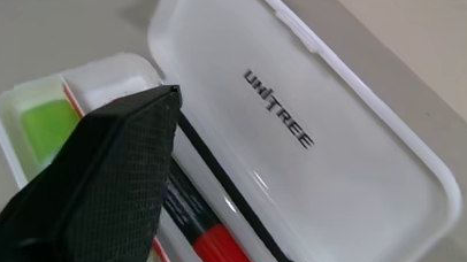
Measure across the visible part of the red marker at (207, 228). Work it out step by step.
Actual size: about 1.6 cm
Opposite edges: (190, 242), (219, 220)
Apparent size = sqrt((219 - 190)^2 + (242 - 220)^2) = 36 px
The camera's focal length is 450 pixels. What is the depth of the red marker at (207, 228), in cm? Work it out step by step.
Depth = focal length * actual size / apparent size = 450 * 1.6 / 36 = 20.0 cm
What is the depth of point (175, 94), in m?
0.10
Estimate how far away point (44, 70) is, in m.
0.27
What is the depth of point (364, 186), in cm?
19.1
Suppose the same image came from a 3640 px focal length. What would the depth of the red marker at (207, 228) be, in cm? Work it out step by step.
Depth = focal length * actual size / apparent size = 3640 * 1.6 / 36 = 161.8 cm
